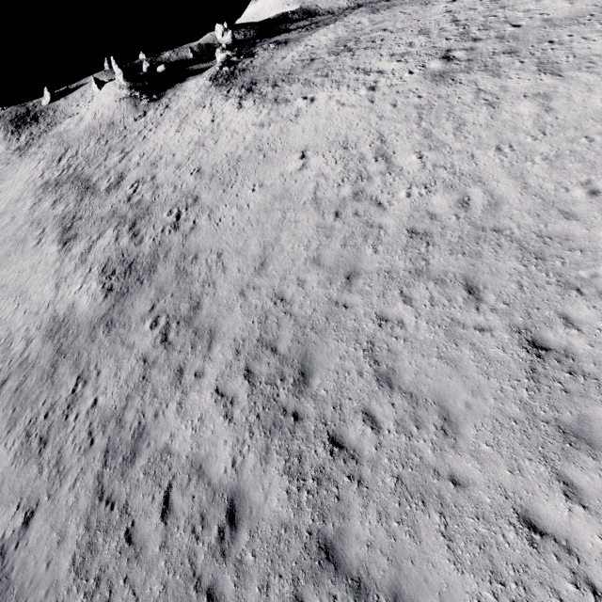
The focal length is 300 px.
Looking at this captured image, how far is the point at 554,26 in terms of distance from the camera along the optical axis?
16.1 m

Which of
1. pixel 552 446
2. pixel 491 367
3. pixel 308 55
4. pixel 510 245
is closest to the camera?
pixel 552 446

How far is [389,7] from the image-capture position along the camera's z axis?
3244cm

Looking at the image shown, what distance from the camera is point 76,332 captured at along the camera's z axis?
46.8 feet

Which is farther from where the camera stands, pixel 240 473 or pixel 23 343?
pixel 23 343

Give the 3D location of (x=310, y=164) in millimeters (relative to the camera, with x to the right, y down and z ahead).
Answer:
(566, -7843, 17250)

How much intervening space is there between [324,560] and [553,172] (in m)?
14.2

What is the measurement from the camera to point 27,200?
30.1 meters

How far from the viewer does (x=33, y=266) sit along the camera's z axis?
20219 mm

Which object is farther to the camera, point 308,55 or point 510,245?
point 308,55

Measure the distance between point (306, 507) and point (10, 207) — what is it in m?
40.5

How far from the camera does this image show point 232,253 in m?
14.5

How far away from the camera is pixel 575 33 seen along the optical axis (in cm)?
1509

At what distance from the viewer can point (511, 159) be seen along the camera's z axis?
1212cm

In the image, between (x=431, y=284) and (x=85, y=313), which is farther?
(x=85, y=313)

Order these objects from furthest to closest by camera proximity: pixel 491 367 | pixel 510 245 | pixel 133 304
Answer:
pixel 133 304
pixel 510 245
pixel 491 367

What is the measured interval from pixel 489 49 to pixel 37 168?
47.0 metres

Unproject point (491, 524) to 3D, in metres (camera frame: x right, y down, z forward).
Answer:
(3.75, 4.40, 5.93)

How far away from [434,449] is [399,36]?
3044cm

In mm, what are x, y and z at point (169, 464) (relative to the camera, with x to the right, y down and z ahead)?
(-3828, 4761, 8781)

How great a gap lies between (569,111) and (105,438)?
2160 cm

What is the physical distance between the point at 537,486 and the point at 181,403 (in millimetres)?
9653

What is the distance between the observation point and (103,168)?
93.9 ft
